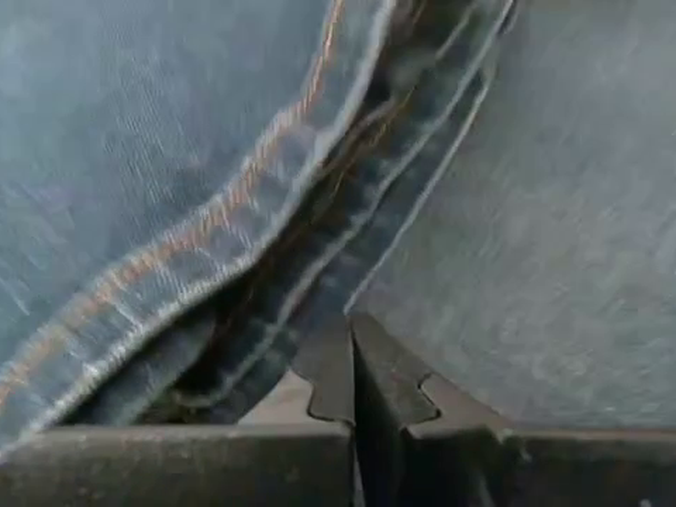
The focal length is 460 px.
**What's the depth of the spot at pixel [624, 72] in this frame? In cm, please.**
13 cm.

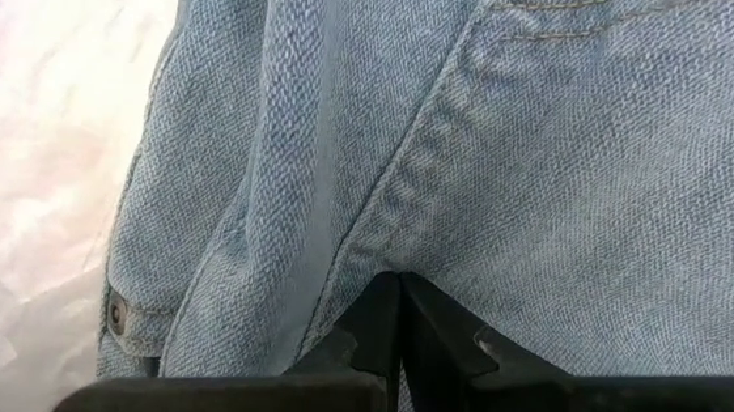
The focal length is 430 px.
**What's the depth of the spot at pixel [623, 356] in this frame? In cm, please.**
11 cm.

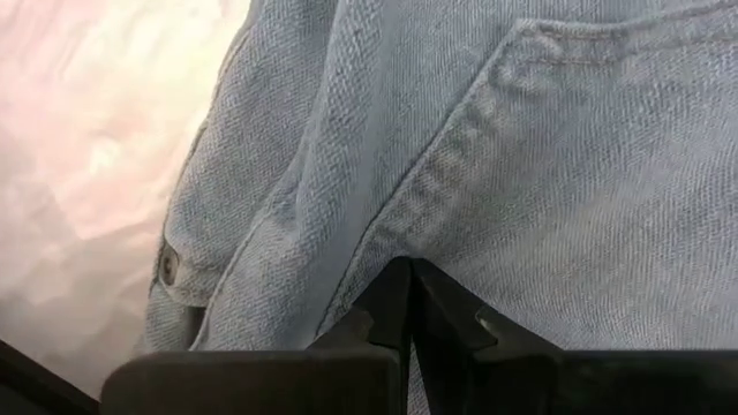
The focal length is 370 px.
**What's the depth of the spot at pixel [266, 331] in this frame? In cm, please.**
9 cm.

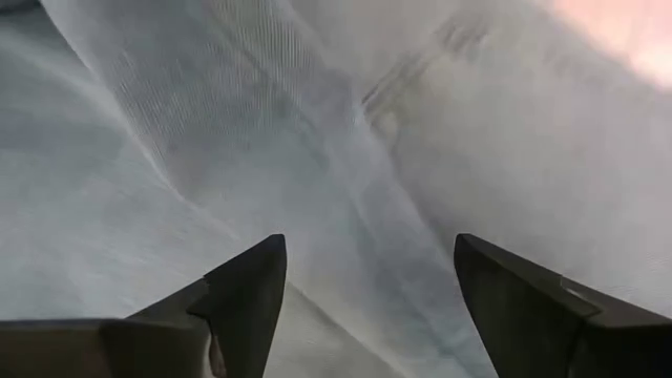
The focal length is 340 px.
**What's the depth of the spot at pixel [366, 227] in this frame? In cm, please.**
18 cm.

